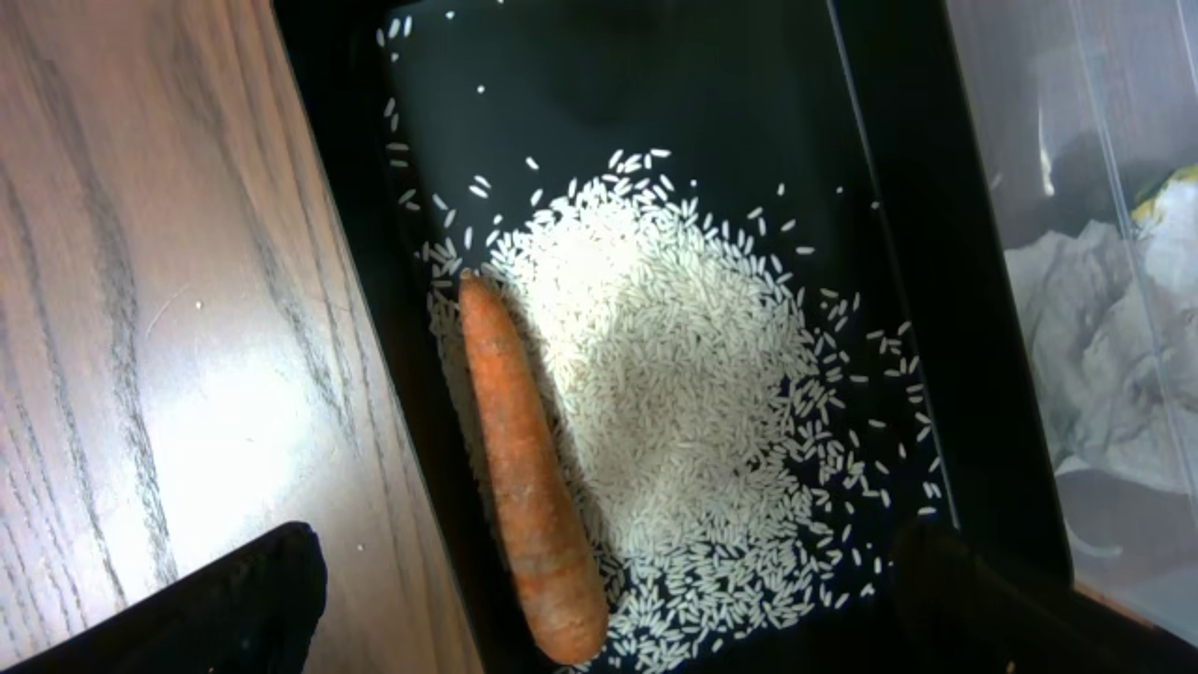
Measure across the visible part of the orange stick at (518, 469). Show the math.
Real size ≈ 2.1 cm
Edges: (492, 478), (556, 457)
Size in the image = √((556 − 492)² + (478 − 457)²) = 67 px
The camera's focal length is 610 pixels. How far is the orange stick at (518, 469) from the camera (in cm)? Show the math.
Distance = focal length × real size ÷ size in the image = 610 × 2.1 ÷ 67 = 19.1 cm
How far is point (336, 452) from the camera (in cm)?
20.2
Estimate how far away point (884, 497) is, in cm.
22.8
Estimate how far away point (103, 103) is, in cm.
18.7
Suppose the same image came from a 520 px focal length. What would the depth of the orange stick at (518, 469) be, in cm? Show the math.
Distance = focal length × real size ÷ size in the image = 520 × 2.1 ÷ 67 = 16.3 cm
